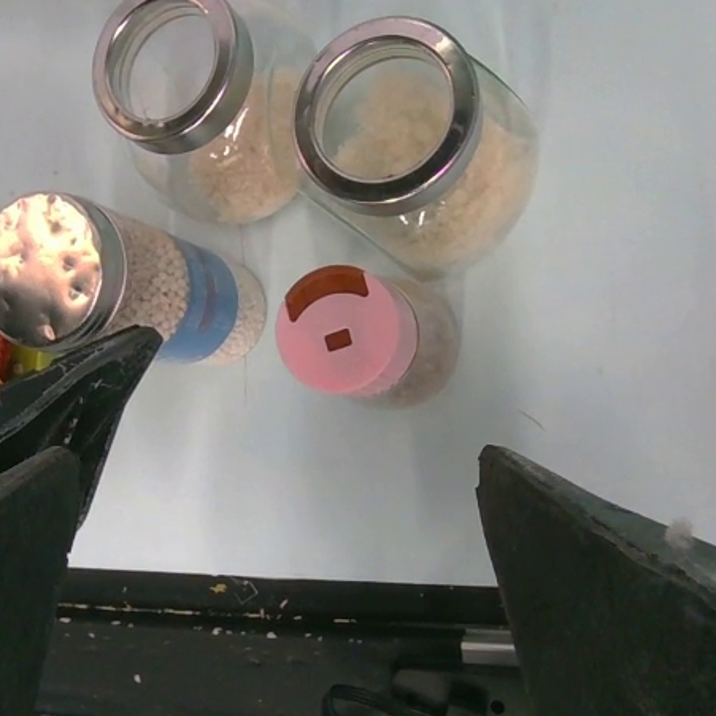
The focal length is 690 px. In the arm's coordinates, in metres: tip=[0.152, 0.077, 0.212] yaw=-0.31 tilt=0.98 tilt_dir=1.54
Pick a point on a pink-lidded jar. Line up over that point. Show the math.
Pink-lidded jar: at (365, 326)
Spot straight below the gripper: (439, 434)
Offset right in the image ≈ -0.007 m
Offset up in the image ≈ 0.042 m
Image right, in the arm's axes = (cos(yaw), sin(yaw)) = (cos(-0.31), sin(-0.31)) = (0.952, -0.305)
Image up, in the arm's axes = (-sin(yaw), cos(yaw)) = (0.305, 0.952)
Move = offset right × image right + offset up × image up = -0.007 × (0.952, -0.305) + 0.042 × (0.305, 0.952) = (0.006, 0.042) m
Target = tip + move = (0.152, 0.077) + (0.006, 0.042) = (0.158, 0.119) m
Distance to move = √(0.006² + 0.042²) = 0.042 m
Lined up before the move (within 0.02 m)? 0.042 ≥ 0.02, so no
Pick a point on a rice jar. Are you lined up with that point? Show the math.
Rice jar: at (84, 273)
Spot straight below the gripper: (439, 434)
Offset right in the image ≈ -0.093 m
Offset up in the image ≈ 0.058 m
Image right, in the arm's axes = (cos(yaw), sin(yaw)) = (cos(-0.31), sin(-0.31)) = (0.952, -0.305)
Image up, in the arm's axes = (-sin(yaw), cos(yaw)) = (0.305, 0.952)
Move = offset right × image right + offset up × image up = -0.093 × (0.952, -0.305) + 0.058 × (0.305, 0.952) = (-0.071, 0.084) m
Target = tip + move = (0.152, 0.077) + (-0.071, 0.084) = (0.081, 0.161) m
Distance to move = √((-0.071)² + 0.084²) = 0.110 m
Lined up (within 0.02 m)? 0.110 ≥ 0.02, so no
